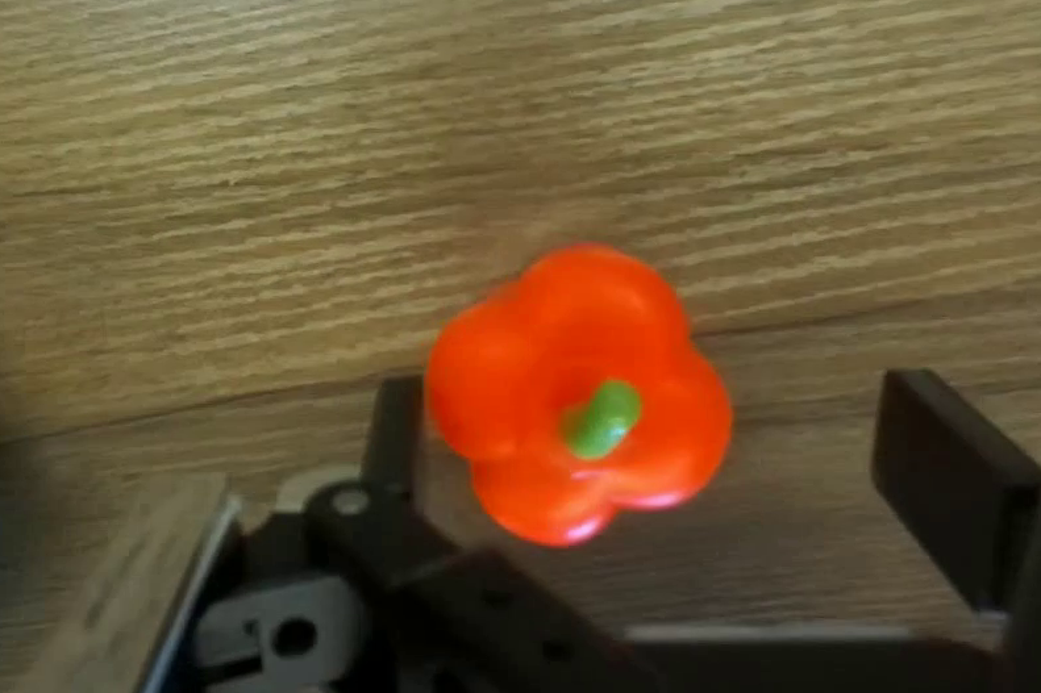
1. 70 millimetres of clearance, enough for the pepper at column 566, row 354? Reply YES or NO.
YES
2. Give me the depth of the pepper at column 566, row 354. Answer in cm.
~16.9 centimetres
